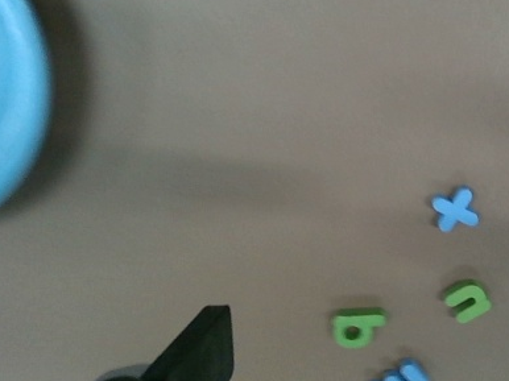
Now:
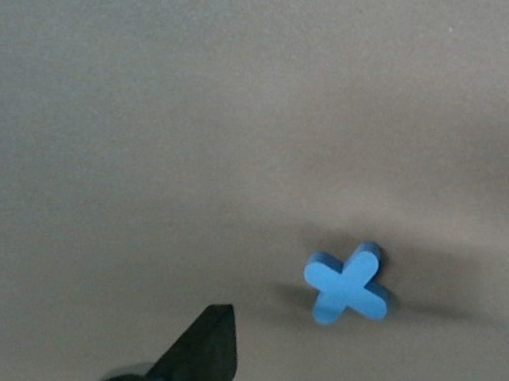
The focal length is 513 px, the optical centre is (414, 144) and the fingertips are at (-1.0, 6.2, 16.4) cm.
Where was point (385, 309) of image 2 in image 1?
[477, 219]
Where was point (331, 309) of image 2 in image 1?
[449, 222]
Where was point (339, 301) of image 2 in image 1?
[453, 218]
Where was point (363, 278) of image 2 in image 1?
[464, 204]
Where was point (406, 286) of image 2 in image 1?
[486, 206]
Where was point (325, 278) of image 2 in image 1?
[444, 206]
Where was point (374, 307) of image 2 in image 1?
[471, 219]
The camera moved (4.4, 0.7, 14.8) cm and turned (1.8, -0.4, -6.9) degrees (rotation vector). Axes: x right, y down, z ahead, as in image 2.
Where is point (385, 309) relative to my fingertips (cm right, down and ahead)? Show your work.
In image 1: (477, 219)
Lens distortion: small
Without the rotation = (477, 219) rotated by (-1.8, 0.4, 6.9) degrees = (470, 243)
Disparity in x = 470 - 385 = 85 px
Pixels from centre = 470 - 414 = 56 px
Depth = (focal length * move right - pixels from centre * move ahead) / disparity = (513 * 4.4 - 56 * 14.8) / 85 = (2257.2 - 828.8) / 85 = 1428.4 / 85 = 16.8 cm
Right of the camera = (x - centre x) * depth / focal length = (385 - 414) * 16.8 / 513 = -0.9 cm
Down from the camera = (y - centre y) * depth / focal length = (309 - 144) * 16.8 / 513 = 5.4 cm
From the fingertips = (right, down, depth) - fingertips = (-0.9, 5.4, 16.8) - (-1.0, 6.2, 16.4) = (0.1, -0.8, 0.4) cm
Between the fingers? yes
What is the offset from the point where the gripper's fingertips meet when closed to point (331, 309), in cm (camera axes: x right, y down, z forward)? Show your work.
In image 1: (449, 222)
Lens distortion: small
Without the rotation = (449, 222) rotated by (-1.8, 0.4, 6.9) degrees = (442, 242)
Disparity in x = 442 - 331 = 111 px
Pixels from centre = 442 - 414 = 28 px
Depth = (focal length * move right - pixels from centre * move ahead) / disparity = (513 * 4.4 - 28 * 14.8) / 111 = (2257.2 - 414.4) / 111 = 1842.8 / 111 = 16.6 cm
Right of the camera = (x - centre x) * depth / focal length = (331 - 414) * 16.6 / 513 = -2.7 cm
Down from the camera = (y - centre y) * depth / focal length = (309 - 144) * 16.6 / 513 = 5.3 cm
From the fingertips = (right, down, depth) - fingertips = (-2.7, 5.3, 16.6) - (-1.0, 6.2, 16.4) = (-1.7, -0.9, 0.2) cm
Between the fingers? yes
